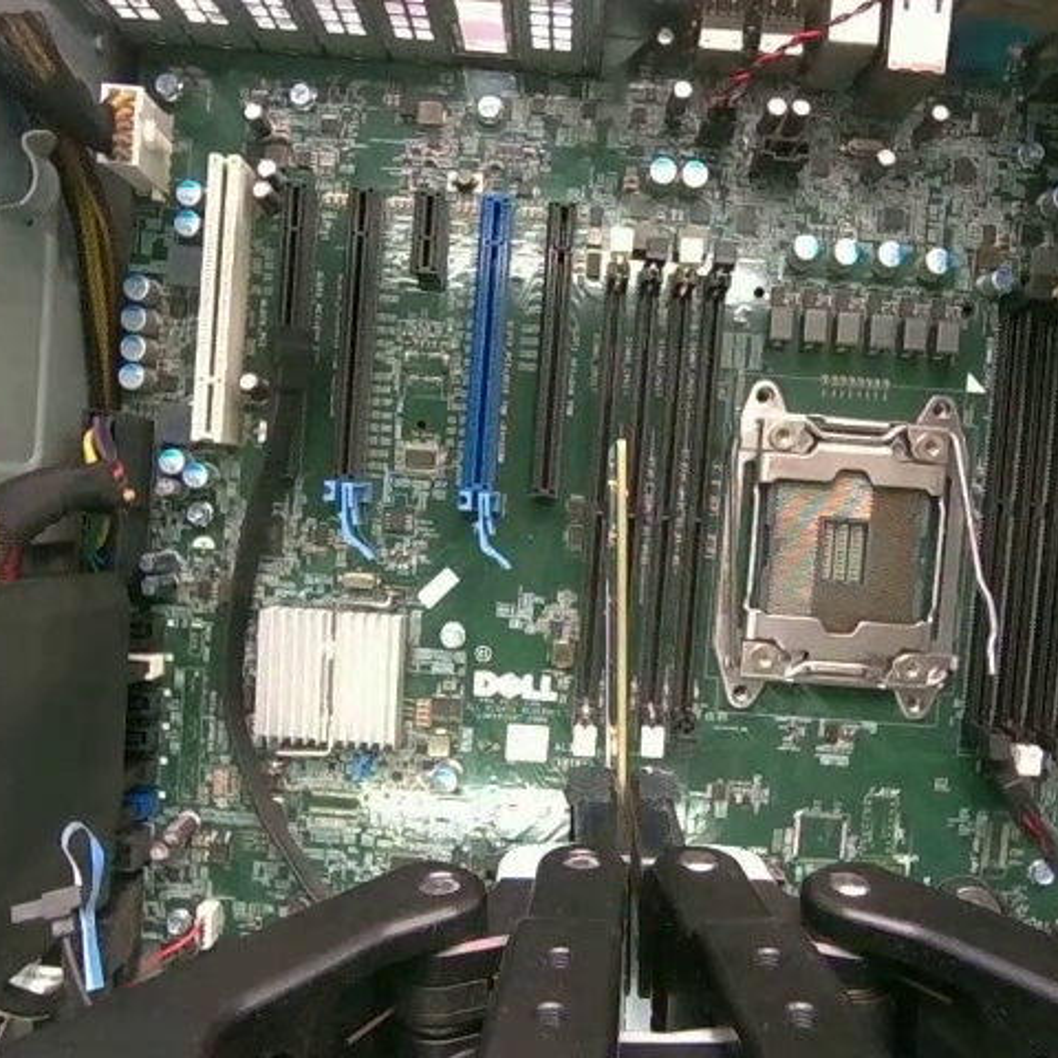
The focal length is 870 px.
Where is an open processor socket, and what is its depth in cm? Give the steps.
Position in the image: (836, 543)
Edge pixels: (834, 683), (850, 419)
Apparent size = √((850 - 834)² + (683 - 419)²) = 264 px
Real size ≈ 8.3 cm
Depth = focal length × real size / apparent size = 870 × 8.3 / 264 = 27.4 cm
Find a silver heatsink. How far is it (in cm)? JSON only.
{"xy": [329, 673], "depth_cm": 27.0}
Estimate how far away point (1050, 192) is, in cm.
27.0
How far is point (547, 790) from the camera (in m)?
0.279
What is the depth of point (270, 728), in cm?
27.0
